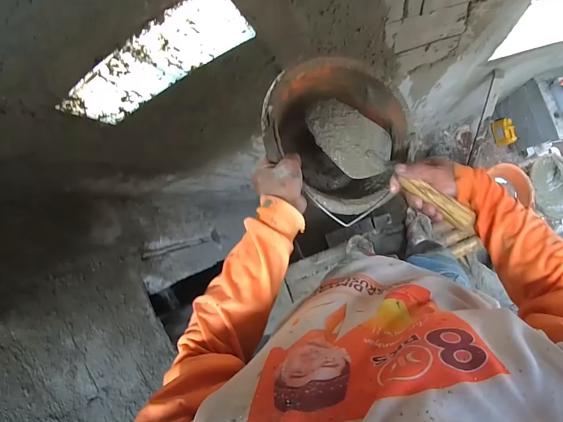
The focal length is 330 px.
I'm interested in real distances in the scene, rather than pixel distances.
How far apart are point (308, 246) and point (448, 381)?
313.6cm

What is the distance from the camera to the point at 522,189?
981 millimetres

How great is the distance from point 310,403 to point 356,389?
33 mm

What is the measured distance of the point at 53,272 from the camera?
777mm

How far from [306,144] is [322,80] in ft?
0.462

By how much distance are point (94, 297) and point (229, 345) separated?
785 mm

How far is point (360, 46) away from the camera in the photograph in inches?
30.33

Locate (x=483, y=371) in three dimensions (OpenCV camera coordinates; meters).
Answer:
(0.126, 0.105, 0.162)

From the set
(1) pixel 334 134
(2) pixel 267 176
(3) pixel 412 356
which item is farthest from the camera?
(1) pixel 334 134

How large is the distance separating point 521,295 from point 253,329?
32.9cm

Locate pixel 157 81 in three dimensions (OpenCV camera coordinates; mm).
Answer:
(-260, -258, 595)

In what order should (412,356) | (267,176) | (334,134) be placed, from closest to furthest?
(412,356)
(267,176)
(334,134)

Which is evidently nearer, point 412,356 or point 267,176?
point 412,356

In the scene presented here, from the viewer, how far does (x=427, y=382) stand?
16.5 cm

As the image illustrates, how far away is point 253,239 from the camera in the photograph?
0.385m

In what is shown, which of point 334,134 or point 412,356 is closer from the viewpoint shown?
point 412,356

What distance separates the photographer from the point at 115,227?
1.148 meters

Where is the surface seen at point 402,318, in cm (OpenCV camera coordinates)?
(11.7, 10.8, 29.6)

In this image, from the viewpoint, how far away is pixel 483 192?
0.362 metres

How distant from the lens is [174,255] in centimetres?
142.5

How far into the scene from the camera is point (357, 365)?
211 millimetres

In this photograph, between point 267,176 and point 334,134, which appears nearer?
point 267,176

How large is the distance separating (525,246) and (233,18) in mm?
567
